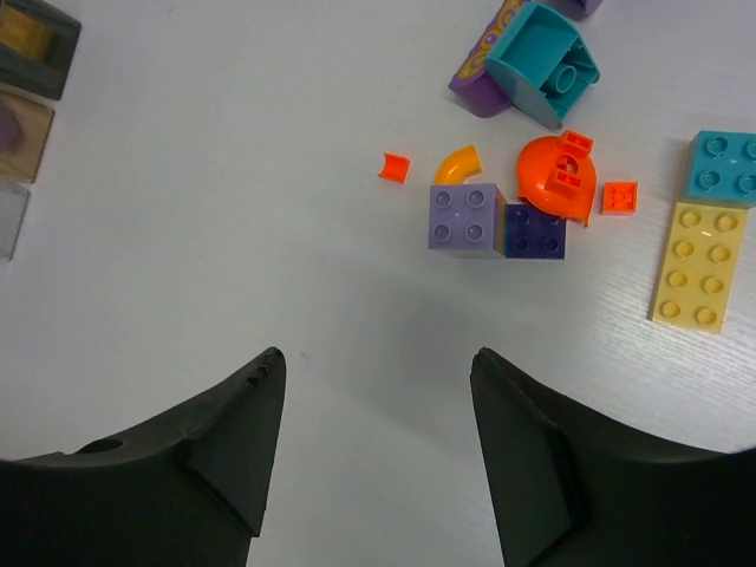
**Counting pixel rows from the top of the image, which of the lilac brick located at (466,227) or the teal block located at (539,62) has the higher row index?**
the lilac brick

**Suppose the photo is turned upside down. Does the teal block located at (539,62) end up nearer the bottom than the lilac brick located at (466,227)?**
yes

